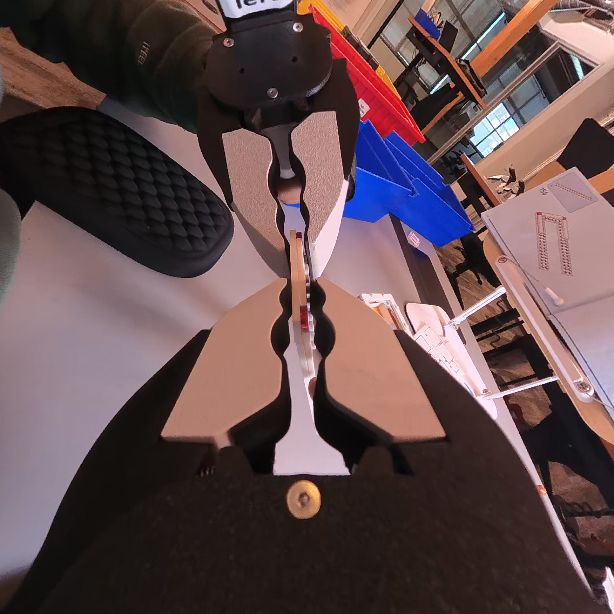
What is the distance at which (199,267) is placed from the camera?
0.259m

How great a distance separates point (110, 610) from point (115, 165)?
30.0 cm

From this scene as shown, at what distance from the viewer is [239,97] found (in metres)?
0.154

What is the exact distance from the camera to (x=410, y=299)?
538mm

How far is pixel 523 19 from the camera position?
319.8 centimetres

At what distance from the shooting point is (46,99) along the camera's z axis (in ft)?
3.176

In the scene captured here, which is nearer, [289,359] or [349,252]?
[289,359]

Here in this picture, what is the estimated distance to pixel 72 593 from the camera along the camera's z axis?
4.0 centimetres

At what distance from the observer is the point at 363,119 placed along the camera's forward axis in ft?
2.582

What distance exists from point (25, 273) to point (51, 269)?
13 mm

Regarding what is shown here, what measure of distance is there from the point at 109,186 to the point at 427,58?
382.4cm

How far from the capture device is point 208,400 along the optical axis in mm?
72

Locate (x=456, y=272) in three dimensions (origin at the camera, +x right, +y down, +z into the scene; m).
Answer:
(1.415, -0.328, 2.685)

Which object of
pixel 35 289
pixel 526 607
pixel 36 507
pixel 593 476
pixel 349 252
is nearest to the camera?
pixel 526 607

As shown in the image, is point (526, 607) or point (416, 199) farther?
point (416, 199)

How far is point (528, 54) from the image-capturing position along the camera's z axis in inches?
177.11

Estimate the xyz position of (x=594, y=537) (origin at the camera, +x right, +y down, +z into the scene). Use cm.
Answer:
(151.6, 120.7, 152.7)

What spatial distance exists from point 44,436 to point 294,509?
17.9cm

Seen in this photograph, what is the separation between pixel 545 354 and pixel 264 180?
1.410 feet

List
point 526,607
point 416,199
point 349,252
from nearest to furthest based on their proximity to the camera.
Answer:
point 526,607 < point 349,252 < point 416,199

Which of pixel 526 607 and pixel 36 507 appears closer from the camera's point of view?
pixel 526 607

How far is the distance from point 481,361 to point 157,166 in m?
0.677

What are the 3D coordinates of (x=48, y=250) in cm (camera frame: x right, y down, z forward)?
(-18.3, -4.0, 19.8)
